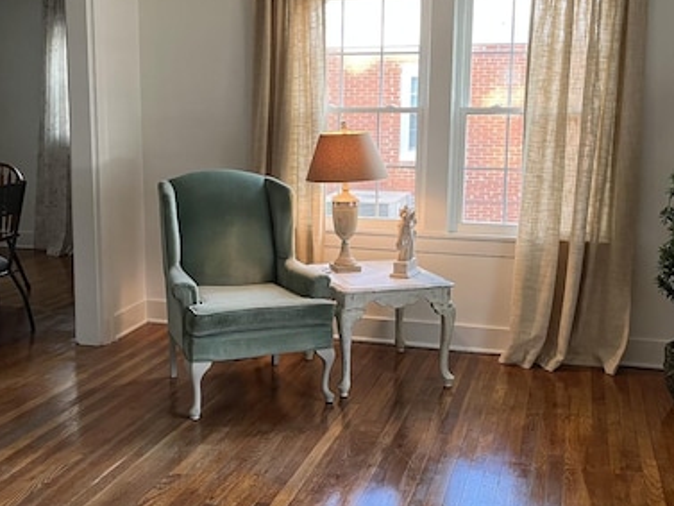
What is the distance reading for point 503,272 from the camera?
4793 mm

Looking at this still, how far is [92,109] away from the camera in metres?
4.67

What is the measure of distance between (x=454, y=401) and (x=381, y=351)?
882mm

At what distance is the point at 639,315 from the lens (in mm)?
4611

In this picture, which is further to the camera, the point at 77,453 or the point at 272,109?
the point at 272,109

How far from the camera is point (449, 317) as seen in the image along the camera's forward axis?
4.26 m

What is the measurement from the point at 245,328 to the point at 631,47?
8.00ft

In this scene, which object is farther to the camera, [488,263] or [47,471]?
[488,263]

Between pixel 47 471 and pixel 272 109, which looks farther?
pixel 272 109

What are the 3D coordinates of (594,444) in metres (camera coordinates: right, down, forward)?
(1.09, 0.81, 3.57)

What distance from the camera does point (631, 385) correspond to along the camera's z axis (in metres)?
4.34

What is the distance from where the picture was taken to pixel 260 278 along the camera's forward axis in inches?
173

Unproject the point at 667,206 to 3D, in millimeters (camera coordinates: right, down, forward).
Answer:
(1734, -246, 4447)

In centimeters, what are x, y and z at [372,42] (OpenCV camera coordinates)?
(21, -124, 485)

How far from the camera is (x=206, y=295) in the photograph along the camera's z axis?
4.02 metres

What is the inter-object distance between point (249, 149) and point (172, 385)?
158 cm

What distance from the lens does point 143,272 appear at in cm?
535

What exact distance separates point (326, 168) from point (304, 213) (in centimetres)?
72

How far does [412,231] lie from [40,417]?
2.08 m

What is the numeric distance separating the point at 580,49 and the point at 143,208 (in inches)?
109

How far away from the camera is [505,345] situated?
4837 millimetres
